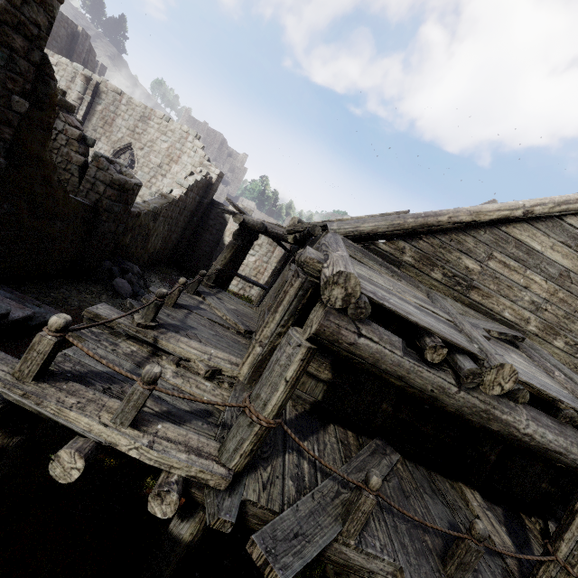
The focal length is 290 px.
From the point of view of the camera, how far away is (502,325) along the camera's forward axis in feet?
18.6

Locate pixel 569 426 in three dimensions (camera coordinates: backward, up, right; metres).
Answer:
(-3.65, -1.74, 3.55)

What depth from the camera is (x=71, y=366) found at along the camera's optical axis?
371cm

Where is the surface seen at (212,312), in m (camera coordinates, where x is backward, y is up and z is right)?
(-7.75, -0.64, -2.05)

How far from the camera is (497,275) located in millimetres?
5758

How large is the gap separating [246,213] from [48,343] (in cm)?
851

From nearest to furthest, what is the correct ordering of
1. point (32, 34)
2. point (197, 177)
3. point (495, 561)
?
point (495, 561) < point (32, 34) < point (197, 177)

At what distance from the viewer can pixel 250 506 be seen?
3.23m

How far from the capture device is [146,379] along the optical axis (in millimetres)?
3068

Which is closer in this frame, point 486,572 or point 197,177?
point 486,572

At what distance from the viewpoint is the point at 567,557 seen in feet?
12.1

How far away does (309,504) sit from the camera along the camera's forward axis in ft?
11.2

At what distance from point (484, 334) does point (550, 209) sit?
3.10m

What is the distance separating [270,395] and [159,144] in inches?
867

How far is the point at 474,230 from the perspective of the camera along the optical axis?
561 centimetres

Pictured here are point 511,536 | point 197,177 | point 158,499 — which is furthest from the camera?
point 197,177

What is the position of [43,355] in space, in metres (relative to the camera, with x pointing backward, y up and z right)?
(-3.05, -0.70, -2.59)

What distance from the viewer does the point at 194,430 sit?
12.2 feet

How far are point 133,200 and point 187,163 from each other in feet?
31.5

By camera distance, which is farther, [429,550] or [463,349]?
[429,550]

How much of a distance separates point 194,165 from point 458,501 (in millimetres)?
21850

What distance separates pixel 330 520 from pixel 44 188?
35.0ft

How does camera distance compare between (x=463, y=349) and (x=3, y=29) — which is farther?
(x=3, y=29)
